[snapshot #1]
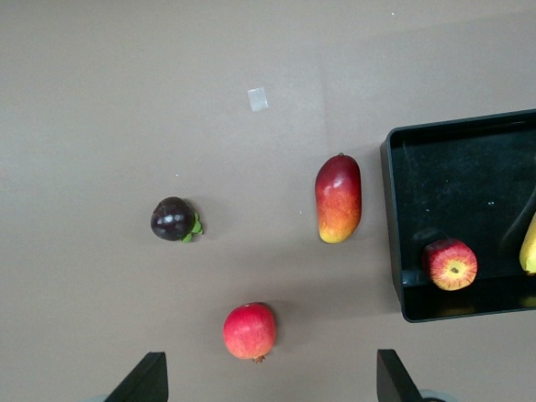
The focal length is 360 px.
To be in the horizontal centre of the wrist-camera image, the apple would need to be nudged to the left.
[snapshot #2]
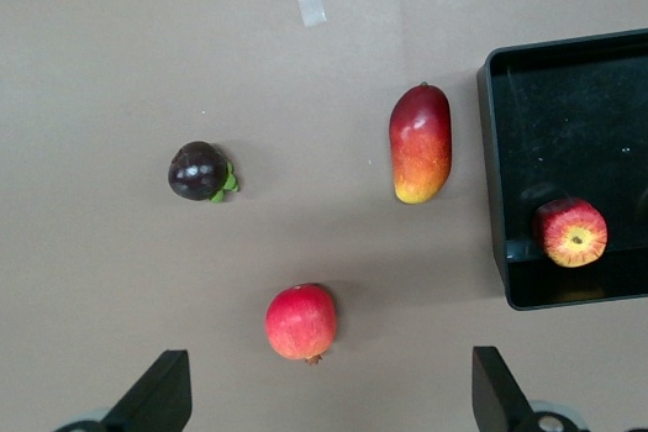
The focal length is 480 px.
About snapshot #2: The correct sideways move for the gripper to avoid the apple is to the left.
